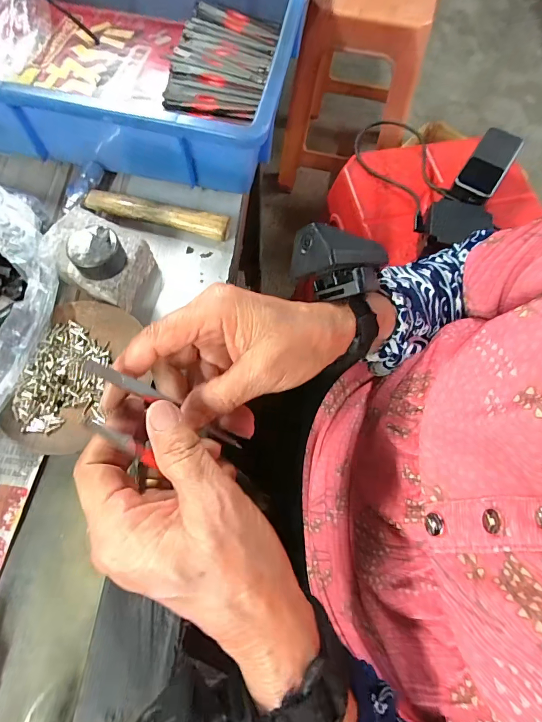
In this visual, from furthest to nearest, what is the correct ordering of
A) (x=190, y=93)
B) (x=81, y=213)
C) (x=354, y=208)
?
(x=354, y=208)
(x=190, y=93)
(x=81, y=213)

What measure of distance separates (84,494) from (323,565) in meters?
0.234

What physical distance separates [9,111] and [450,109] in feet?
5.246

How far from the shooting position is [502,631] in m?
0.169

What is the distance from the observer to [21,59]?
1.381 ft

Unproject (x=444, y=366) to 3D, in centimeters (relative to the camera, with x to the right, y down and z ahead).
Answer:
(11.5, 0.4, 24.6)

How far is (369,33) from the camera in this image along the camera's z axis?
85.4cm

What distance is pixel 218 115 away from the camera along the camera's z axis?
39.6 centimetres

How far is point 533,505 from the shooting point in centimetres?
18.6

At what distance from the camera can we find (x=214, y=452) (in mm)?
200

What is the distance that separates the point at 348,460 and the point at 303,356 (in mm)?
147

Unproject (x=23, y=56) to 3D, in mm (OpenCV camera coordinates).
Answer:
(-280, -344, 422)

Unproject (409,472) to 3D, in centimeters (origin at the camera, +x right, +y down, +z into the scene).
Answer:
(9.0, 7.3, 24.3)

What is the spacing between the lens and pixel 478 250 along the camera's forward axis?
1.015ft

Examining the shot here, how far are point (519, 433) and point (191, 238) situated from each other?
0.294 meters

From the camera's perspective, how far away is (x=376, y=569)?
25.4cm

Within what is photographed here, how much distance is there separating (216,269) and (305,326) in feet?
0.519

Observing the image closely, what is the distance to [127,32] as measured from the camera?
1.506 ft

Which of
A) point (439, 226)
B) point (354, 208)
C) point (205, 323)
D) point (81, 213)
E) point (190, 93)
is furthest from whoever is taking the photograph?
point (354, 208)

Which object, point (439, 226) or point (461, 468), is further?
point (439, 226)

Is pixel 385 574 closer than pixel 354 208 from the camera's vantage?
Yes

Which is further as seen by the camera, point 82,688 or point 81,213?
point 81,213

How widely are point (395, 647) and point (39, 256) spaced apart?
0.374 meters
